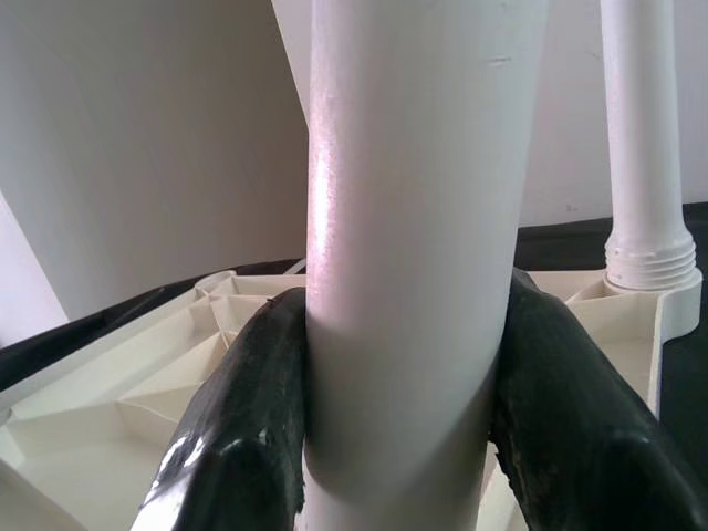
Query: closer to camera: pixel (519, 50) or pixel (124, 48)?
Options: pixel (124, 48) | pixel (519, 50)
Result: pixel (519, 50)
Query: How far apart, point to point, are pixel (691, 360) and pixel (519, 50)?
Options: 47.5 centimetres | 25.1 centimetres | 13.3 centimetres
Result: 25.1 centimetres
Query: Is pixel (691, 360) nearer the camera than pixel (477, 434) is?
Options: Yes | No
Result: No
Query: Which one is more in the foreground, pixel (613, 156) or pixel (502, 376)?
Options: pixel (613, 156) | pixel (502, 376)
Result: pixel (502, 376)
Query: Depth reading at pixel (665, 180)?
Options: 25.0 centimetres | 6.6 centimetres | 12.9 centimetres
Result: 25.0 centimetres
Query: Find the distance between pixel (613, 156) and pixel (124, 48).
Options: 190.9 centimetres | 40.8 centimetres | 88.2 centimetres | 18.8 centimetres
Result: 88.2 centimetres
